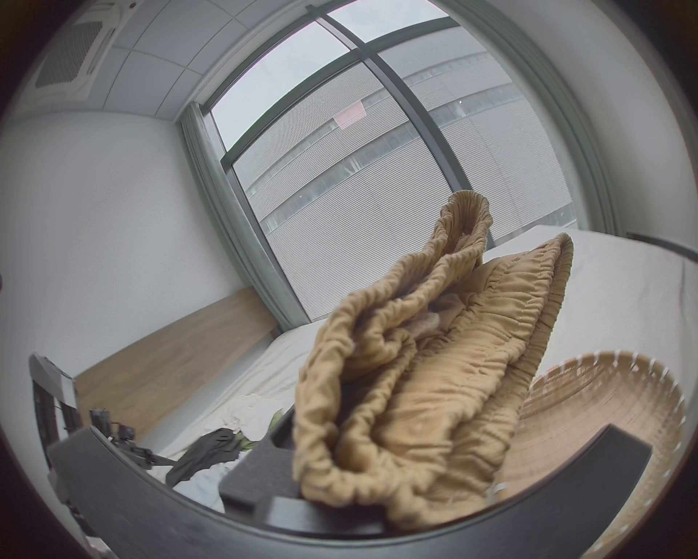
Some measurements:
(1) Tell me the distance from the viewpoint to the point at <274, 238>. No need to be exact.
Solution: 5 ft.
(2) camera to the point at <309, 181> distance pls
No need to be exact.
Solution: 4 ft.
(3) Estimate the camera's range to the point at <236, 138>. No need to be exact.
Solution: 4 ft.
